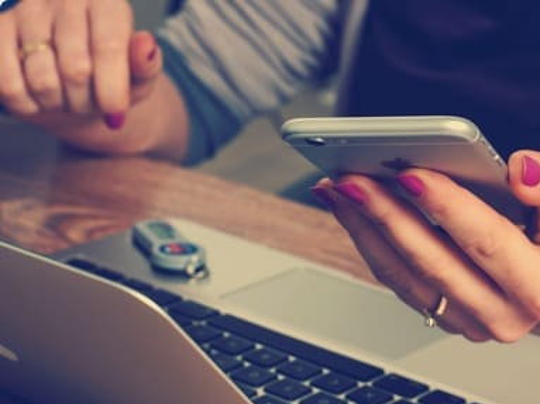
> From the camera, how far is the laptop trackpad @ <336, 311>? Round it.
Roughly 0.78 metres.
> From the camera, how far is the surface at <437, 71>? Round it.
Roughly 1.06 metres.
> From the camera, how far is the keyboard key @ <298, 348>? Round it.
Roughly 0.73 metres.
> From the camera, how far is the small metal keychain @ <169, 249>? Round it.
Roughly 0.81 metres.
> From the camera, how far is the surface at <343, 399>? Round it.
Roughly 0.69 metres.
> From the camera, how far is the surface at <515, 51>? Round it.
Roughly 1.04 metres.
